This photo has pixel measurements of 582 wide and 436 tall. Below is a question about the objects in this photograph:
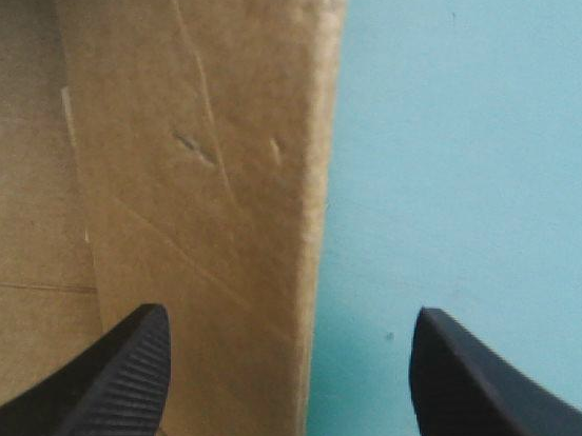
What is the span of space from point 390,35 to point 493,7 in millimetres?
58

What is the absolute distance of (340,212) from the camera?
260mm

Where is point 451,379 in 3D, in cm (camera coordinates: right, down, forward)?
(3.0, 3.0, 9.8)

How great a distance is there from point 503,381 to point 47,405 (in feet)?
0.236

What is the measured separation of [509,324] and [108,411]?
0.684 feet

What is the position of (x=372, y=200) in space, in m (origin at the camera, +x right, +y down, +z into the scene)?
(0.041, -0.009, 0.261)

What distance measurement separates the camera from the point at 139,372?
10.0 cm

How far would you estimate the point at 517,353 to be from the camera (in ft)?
0.799

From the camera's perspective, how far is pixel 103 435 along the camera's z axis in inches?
3.31

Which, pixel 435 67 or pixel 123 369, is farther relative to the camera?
pixel 435 67

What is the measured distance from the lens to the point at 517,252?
0.254 meters

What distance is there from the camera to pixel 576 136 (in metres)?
0.266

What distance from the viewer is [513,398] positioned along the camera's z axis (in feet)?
0.273

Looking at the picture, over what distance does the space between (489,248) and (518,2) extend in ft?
0.449

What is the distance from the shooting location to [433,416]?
0.353ft

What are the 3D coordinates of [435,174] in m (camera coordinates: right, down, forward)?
(0.073, -0.022, 0.263)

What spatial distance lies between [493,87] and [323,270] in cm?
13.1

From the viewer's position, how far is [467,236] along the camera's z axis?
0.256m

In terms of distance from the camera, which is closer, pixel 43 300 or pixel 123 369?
pixel 123 369

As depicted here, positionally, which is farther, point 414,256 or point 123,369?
point 414,256

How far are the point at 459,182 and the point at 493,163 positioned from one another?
2.0 cm
